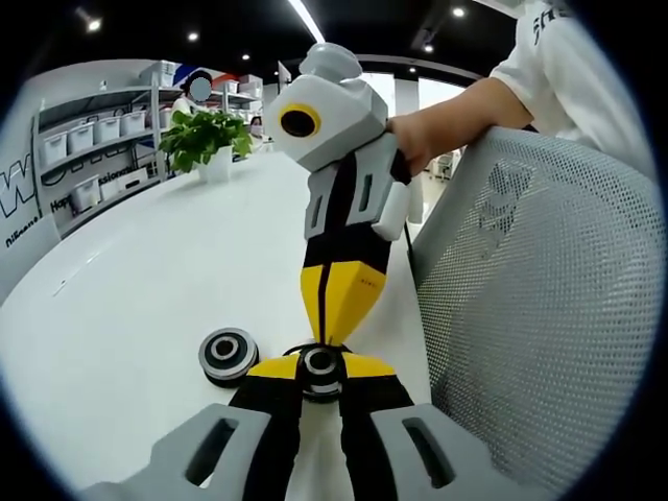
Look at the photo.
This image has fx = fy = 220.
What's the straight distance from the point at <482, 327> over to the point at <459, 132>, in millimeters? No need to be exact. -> 194 mm
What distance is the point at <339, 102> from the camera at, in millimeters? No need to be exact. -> 109 mm
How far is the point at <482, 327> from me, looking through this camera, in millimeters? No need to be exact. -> 133 mm
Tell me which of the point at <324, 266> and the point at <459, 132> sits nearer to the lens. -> the point at <324, 266>
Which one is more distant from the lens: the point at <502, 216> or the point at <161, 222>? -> the point at <161, 222>
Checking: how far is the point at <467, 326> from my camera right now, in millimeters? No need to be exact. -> 147 mm
